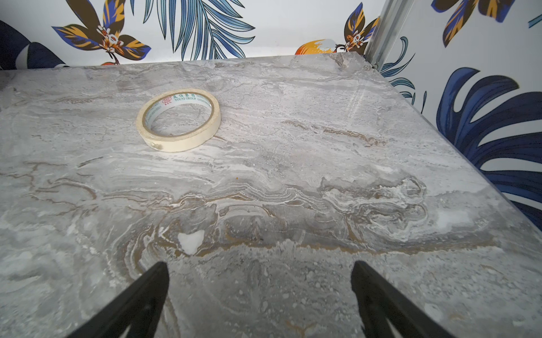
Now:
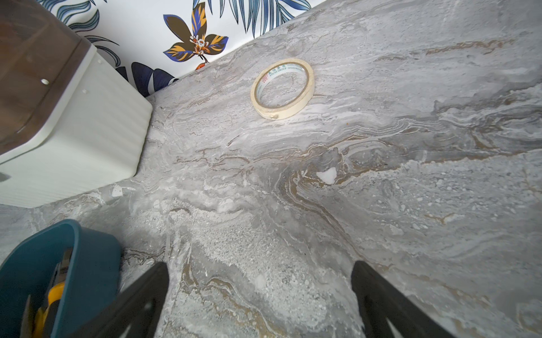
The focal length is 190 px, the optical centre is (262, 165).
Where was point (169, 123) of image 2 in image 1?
[11, 113]
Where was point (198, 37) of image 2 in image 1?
[110, 31]
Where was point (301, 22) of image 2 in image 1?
[230, 65]
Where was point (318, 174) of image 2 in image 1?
[179, 236]
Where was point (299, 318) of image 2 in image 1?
out of view
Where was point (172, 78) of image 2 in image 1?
[61, 63]
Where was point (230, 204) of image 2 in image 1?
[22, 263]
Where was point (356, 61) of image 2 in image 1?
[267, 117]
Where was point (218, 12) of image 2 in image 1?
[142, 17]
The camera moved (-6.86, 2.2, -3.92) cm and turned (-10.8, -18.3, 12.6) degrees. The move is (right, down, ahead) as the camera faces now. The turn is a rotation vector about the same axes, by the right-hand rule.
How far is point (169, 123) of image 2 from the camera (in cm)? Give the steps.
Same point in image 1: (11, 113)
Lens distortion: small
With the camera's turn undone = (11, 113) rotated by (10.8, 18.3, -12.6) degrees = (119, 131)
Shift in x = 119 − 169 = -50 px
Pixels from centre = 119 − 262 = -143 px
Depth = (focal length × move right − pixels from centre × move ahead) ÷ shift = (190 × (-6.86) − (-143) × (-3.92)) ÷ (-50) = (-1303.4 − 560.56) ÷ (-50) = -1863.96 ÷ (-50) = 37.3 cm
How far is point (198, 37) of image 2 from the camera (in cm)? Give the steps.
Same point in image 1: (110, 31)
Lens distortion: small, but non-square pixels can throw off triangulation
Depth ≈ 40.2 cm
